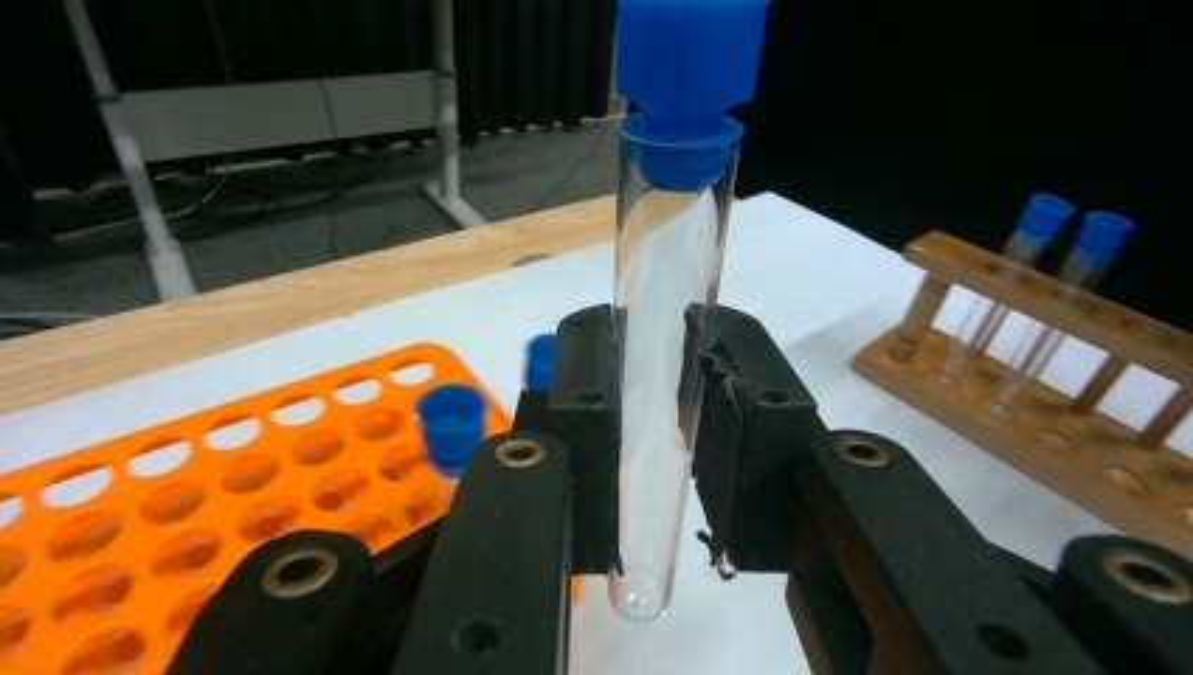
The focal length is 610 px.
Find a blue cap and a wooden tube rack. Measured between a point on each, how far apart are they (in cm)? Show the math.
Blue cap: pixel (454, 400), depth: about 14.5 cm
Wooden tube rack: pixel (1107, 462), depth: about 30.3 cm
Difference across the image: about 29.3 cm
Depth difference = 30.3 - 14.5 = 15.8 cm
Straight-line distance = sqrt(difference across the image^2 + depth difference^2) = sqrt(29.3^2 + 15.8^2) = 33.3 cm
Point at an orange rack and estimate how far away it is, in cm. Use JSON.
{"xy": [133, 518], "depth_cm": 18.5}
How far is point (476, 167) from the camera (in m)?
2.140
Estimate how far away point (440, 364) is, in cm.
25.8
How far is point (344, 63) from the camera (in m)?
1.831
